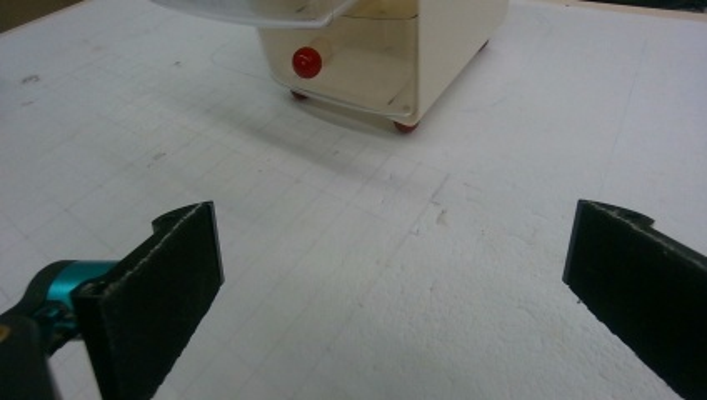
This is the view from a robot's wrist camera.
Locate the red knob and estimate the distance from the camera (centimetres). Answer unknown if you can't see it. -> (307,60), 20.5 centimetres
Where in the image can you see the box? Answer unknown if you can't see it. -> (392,57)
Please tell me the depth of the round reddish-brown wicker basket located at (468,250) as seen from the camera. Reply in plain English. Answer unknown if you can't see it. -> unknown
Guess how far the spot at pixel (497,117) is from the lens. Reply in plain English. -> Depth: 24.3 centimetres.
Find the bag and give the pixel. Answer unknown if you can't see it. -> unknown
